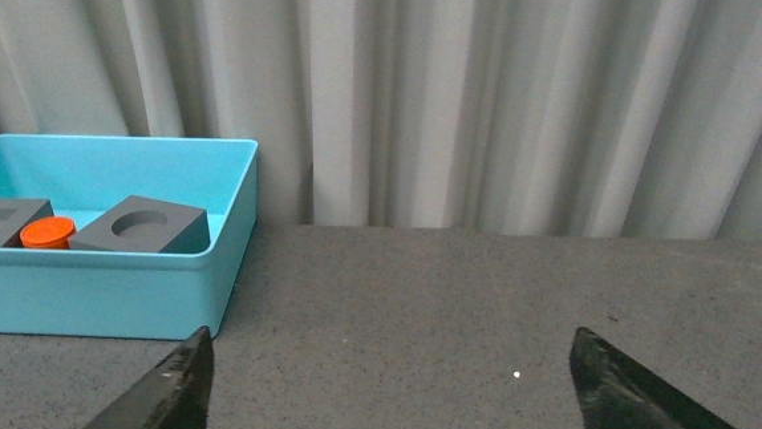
left/right distance from the fingertips to the blue box at (88, 294)
(in millimeters) Answer in JSON. Positive means right.
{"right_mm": -219}

Still short of the blue box at (88, 294) after the jaws advance 400 mm straight ahead? Answer in JSON.
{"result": false}

